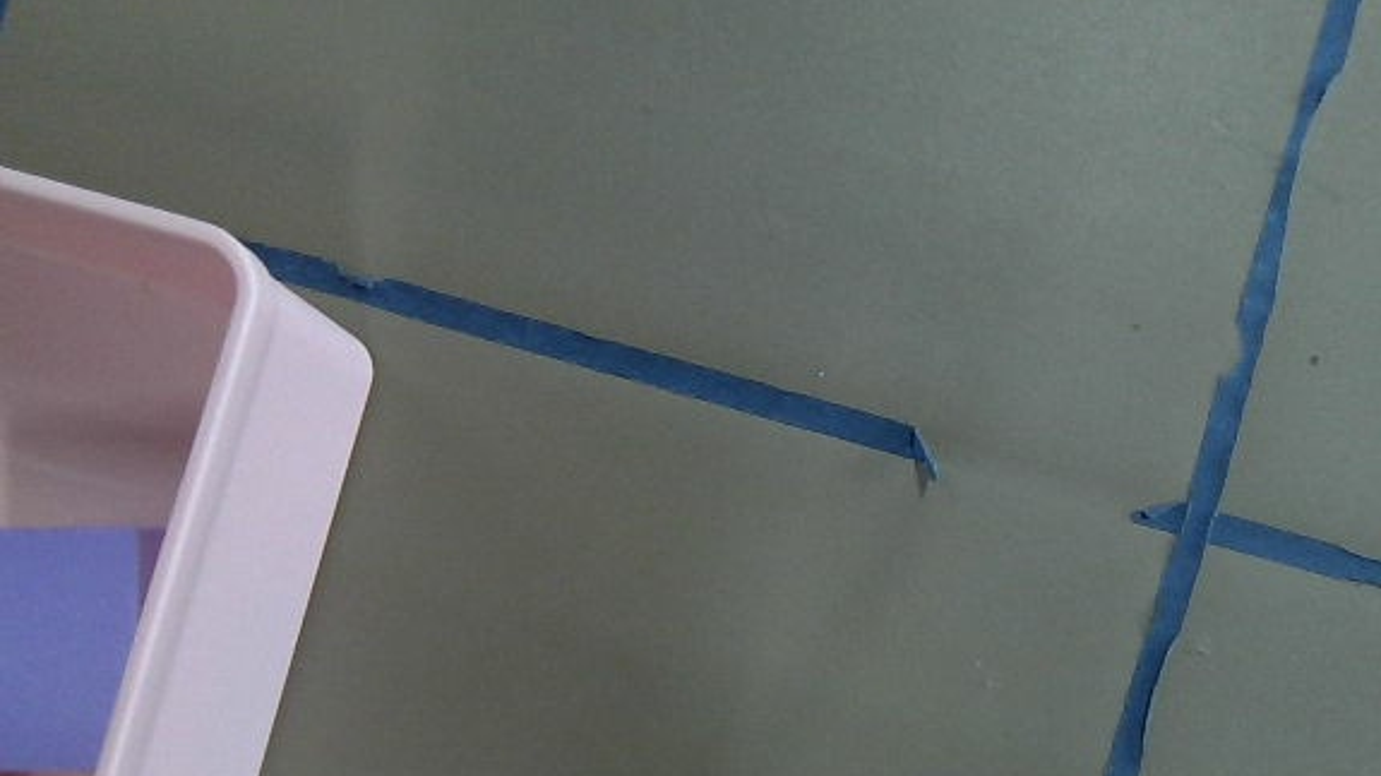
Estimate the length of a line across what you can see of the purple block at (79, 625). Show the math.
Actual size ≈ 6.0 cm
Edges: (79, 529), (79, 769)
Size in the image = 769 - 529 = 240 px
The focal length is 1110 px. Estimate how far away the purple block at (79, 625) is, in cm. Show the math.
Distance = focal length * actual size / size in the image = 1110 * 6.0 / 240 = 27.8 cm
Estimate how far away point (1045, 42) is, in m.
0.34
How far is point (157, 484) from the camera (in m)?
0.34
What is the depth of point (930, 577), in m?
0.34
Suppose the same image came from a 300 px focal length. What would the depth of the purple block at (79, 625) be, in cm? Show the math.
Distance = focal length * actual size / size in the image = 300 * 6.0 / 240 = 7.5 cm
